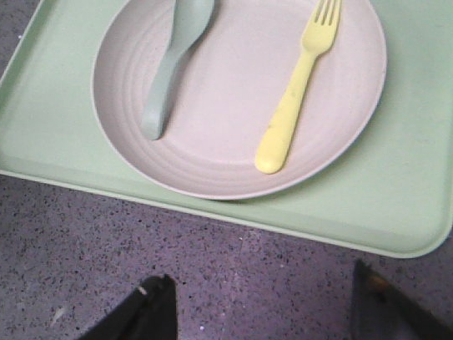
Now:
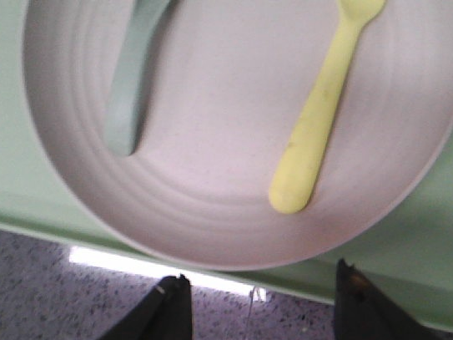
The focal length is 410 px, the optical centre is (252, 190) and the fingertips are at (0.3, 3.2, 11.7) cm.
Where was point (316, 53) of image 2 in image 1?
[287, 73]
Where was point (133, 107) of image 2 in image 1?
[162, 109]
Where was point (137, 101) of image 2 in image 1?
[165, 105]
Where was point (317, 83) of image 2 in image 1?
[287, 88]
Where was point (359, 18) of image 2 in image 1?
[313, 50]
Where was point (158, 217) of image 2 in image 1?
[175, 177]
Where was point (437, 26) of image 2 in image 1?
[366, 53]
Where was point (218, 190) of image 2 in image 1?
[218, 161]
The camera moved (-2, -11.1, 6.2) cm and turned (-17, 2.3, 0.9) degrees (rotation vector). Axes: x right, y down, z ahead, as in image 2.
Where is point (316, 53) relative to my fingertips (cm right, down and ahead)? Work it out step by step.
Match in image 1: (287, 73)
Lens distortion: small
With the camera's turn undone = (287, 73) rotated by (17, -2.3, -0.9) degrees = (271, -75)
Shift in y = -75 - 53 = -128 px
Pixels from centre = -75 - 190 = -265 px
Depth = (focal length · move down - pixels from centre · move ahead) / shift = (410 · (-11.1) - (-265) · 6.2) / (-128) = (-4551 - (-1643)) / (-128) = -2908 / (-128) = 22.7 cm
Right of the camera = (x - centre x) · depth / focal length = (316 - 252) · 22.7 / 410 = 3.5 cm
Down from the camera = (y - centre y) · depth / focal length = (53 - 190) · 22.7 / 410 = -7.6 cm
Offset = (right, down, depth) - fingertips = (3.5, -7.6, 22.7) - (0.3, 3.2, 11.7) = (3.2, -10.8, 11.0) cm
Is that point where the fingertips would close? no
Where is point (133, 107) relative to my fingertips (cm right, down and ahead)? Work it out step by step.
Match in image 1: (162, 109)
Lens distortion: small
With the camera's turn undone = (162, 109) rotated by (17, -2.3, -0.9) degrees = (131, -29)
Shift in y = -29 - 107 = -136 px
Pixels from centre = -29 - 190 = -219 px
Depth = (focal length · move down - pixels from centre · move ahead) / shift = (410 · (-11.1) - (-219) · 6.2) / (-136) = (-4551 - (-1357.8)) / (-136) = -3193.2 / (-136) = 23.5 cm
Right of the camera = (x - centre x) · depth / focal length = (133 - 252) · 23.5 / 410 = -6.8 cm
Down from the camera = (y - centre y) · depth / focal length = (107 - 190) · 23.5 / 410 = -4.8 cm
Offset = (right, down, depth) - fingertips = (-6.8, -4.8, 23.5) - (0.3, 3.2, 11.7) = (-7.1, -8.0, 11.8) cm
Is that point where the fingertips would close? no
